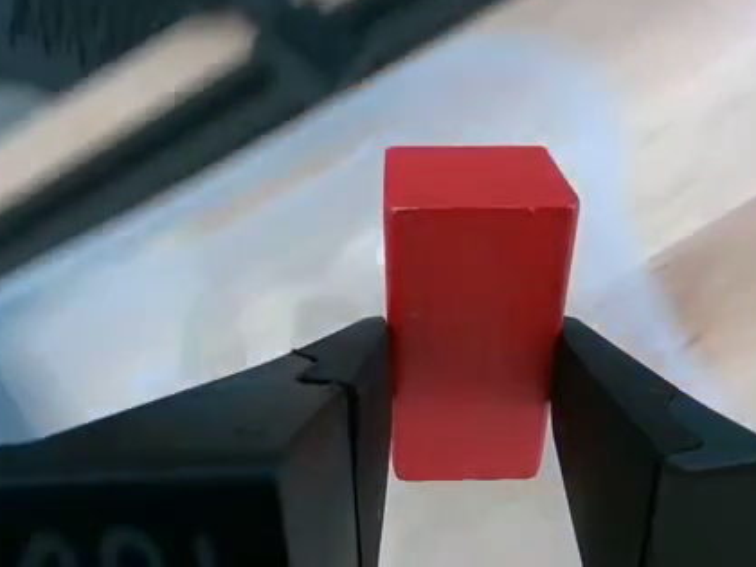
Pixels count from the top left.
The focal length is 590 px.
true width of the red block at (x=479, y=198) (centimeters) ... 2.7
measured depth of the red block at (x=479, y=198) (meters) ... 0.087
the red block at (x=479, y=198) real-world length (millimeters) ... 60
